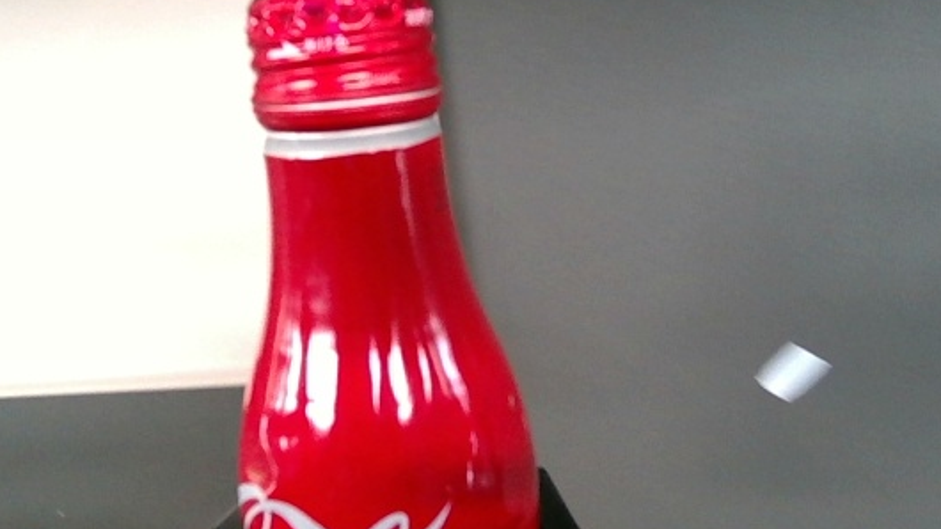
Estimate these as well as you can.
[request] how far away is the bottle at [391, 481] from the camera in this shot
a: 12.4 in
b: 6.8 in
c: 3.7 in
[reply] c
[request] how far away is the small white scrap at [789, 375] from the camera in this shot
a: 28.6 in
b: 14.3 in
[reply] b
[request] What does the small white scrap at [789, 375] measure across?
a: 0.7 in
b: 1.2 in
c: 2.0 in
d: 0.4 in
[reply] b
